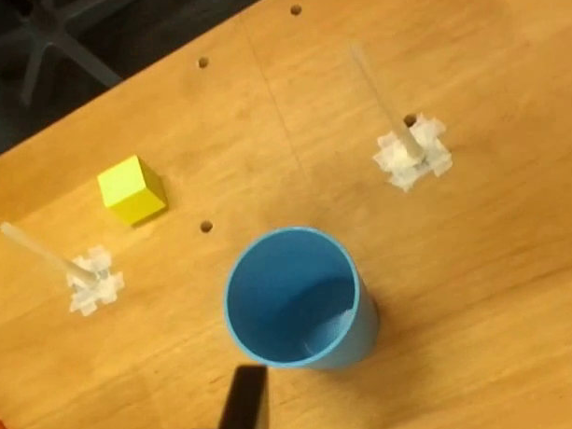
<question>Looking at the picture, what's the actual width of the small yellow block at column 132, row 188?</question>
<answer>approximately 42mm</answer>
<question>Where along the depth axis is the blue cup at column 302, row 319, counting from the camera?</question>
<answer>approximately 441mm</answer>
